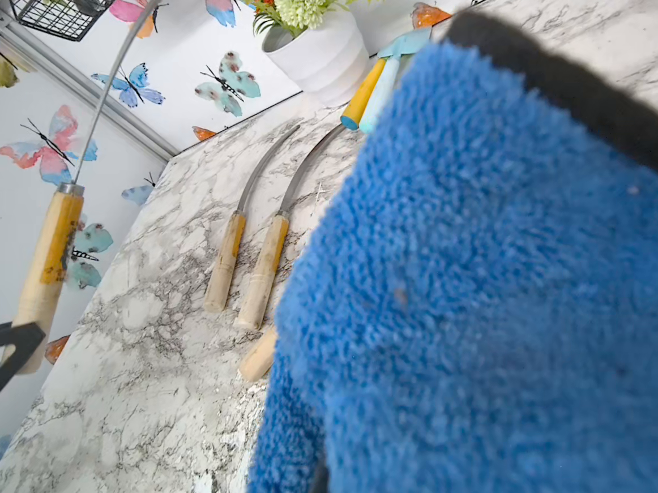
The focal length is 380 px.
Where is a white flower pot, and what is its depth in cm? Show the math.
Pixel: (323, 59)
Opposite edges: (284, 72), (365, 49)
Size in pixels = sqrt((365 - 284)**2 + (72 - 49)**2) = 84 px
Physical size ~ 11.3 cm
Depth = focal length * physical size / size in pixels = 380 * 11.3 / 84 = 51.1 cm
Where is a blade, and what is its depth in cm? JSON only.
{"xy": [247, 191], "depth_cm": 54.9}
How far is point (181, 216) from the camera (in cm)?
65.3
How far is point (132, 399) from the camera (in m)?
0.448
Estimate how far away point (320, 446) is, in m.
0.073
